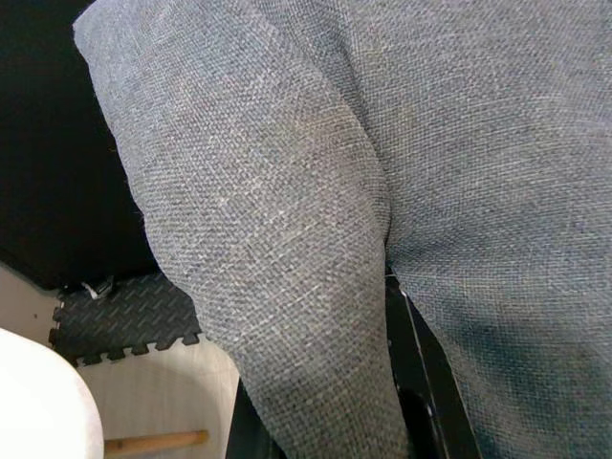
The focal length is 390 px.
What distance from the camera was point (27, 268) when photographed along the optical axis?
77.7 cm

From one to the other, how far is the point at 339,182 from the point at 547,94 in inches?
1.93

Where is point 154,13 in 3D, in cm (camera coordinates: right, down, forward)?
(-3.6, -5.0, 8.9)

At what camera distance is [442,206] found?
0.278ft

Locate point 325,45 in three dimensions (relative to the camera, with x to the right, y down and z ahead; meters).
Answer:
(0.004, -0.040, 0.085)

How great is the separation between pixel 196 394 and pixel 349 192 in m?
0.847

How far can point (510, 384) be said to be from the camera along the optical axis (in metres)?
0.084

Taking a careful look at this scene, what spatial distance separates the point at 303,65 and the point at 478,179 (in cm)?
4.3

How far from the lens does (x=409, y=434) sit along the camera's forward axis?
0.063 meters

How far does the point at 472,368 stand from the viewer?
87 mm

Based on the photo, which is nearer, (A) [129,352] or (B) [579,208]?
(B) [579,208]

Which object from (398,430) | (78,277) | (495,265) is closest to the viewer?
(398,430)

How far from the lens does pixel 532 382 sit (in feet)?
0.269

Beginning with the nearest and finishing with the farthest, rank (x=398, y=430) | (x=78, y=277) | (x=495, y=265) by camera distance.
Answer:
1. (x=398, y=430)
2. (x=495, y=265)
3. (x=78, y=277)

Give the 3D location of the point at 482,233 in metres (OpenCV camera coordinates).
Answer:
(0.037, 0.001, 0.083)

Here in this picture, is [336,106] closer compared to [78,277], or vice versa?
[336,106]

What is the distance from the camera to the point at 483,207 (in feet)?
0.267

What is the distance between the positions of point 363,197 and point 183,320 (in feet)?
2.882

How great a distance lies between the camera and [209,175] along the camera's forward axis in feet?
0.217

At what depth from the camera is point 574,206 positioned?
0.077 metres

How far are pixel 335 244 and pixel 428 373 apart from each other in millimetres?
29

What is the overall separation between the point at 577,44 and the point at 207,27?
78mm
